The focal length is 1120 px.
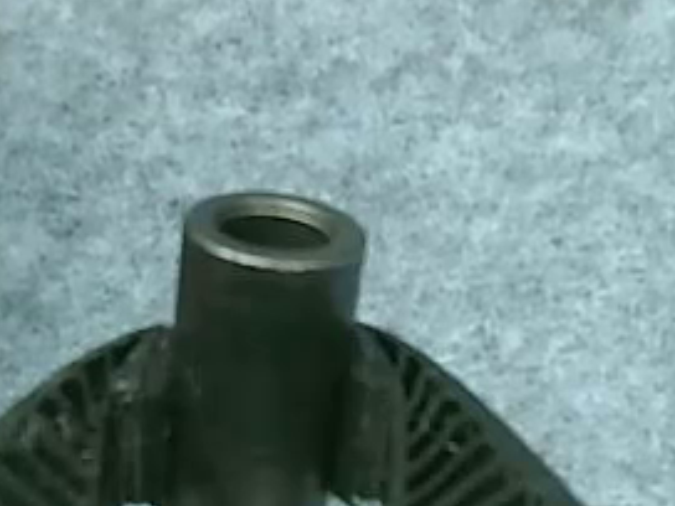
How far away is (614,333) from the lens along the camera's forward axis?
17.2cm

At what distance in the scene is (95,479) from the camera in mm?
100

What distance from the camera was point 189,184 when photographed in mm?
174

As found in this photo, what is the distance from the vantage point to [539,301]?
17.2 centimetres

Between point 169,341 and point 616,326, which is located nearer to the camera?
point 169,341

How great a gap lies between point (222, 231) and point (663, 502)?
0.298 ft

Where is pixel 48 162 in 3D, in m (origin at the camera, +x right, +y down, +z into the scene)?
(-0.046, -0.014, 0.175)

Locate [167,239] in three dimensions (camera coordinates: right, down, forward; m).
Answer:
(-0.027, -0.002, 0.174)

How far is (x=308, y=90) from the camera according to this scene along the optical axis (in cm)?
17.3

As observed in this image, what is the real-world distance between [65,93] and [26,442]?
8.4cm

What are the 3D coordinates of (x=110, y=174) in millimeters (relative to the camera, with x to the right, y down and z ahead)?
(-36, -12, 175)

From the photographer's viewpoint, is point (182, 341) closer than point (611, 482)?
Yes

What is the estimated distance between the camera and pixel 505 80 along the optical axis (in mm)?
172

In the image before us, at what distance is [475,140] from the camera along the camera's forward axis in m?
0.172

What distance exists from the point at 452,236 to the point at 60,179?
0.203 ft

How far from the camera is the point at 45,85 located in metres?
0.175

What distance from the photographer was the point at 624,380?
17.2cm

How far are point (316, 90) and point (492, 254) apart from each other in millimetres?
37

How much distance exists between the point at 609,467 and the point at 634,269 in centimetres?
3.0

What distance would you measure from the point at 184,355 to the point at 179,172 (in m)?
0.065

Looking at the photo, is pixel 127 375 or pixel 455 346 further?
pixel 455 346
